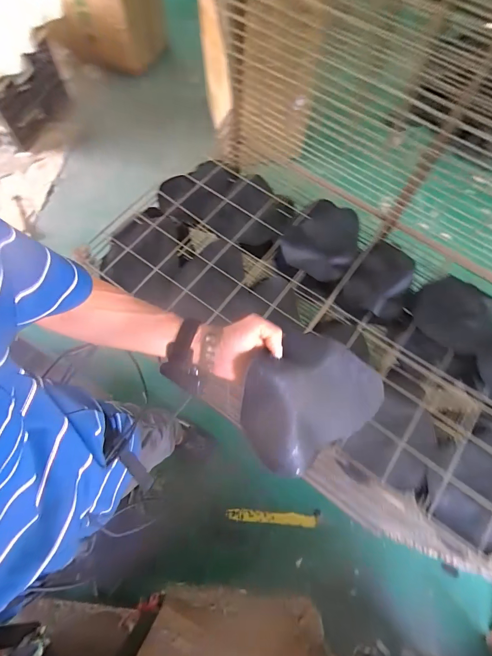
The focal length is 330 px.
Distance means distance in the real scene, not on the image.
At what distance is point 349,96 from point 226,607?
5.434ft

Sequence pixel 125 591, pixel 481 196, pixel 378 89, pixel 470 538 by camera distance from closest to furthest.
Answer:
pixel 470 538, pixel 378 89, pixel 481 196, pixel 125 591

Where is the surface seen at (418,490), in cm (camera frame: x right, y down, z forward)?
(35.7, 33.7, 67.8)

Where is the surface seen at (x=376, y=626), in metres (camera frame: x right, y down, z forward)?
(0.506, 1.155, 1.269)

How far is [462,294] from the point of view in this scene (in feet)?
2.77

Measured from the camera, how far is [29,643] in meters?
0.44

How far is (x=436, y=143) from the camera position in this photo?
767mm

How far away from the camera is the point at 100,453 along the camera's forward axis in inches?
16.78

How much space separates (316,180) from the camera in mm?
1093

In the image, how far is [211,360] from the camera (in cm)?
43.1

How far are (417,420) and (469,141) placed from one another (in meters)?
0.62

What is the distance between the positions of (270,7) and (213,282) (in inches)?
23.89

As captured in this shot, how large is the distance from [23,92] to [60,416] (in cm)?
268.1

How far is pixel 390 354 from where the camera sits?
2.701 feet

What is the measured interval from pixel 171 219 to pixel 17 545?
2.714ft

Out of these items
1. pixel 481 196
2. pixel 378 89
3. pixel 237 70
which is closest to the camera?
pixel 378 89

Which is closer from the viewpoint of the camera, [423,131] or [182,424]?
[423,131]

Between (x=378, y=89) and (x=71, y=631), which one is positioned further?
(x=71, y=631)

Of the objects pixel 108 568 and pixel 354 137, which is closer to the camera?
pixel 354 137

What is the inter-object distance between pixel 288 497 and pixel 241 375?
1.12m

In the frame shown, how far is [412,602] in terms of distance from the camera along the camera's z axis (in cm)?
129.3

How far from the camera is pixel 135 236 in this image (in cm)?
90.3

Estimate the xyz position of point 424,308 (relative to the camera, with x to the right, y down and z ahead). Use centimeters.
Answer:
(45.3, -4.9, 83.1)
